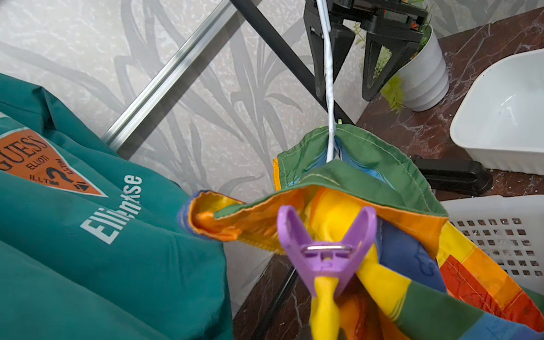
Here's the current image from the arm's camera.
Q: the surface at [525, 1] or the surface at [525, 95] nearer to camera
Format: JSON
A: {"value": "surface at [525, 95]"}
Q: How much distance separates the camera from the surface at [98, 335] (cm)? Format: JSON
A: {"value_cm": 17}
Q: Distance of the surface at [34, 9] from the lens (cm)? Format: JSON
A: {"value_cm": 56}
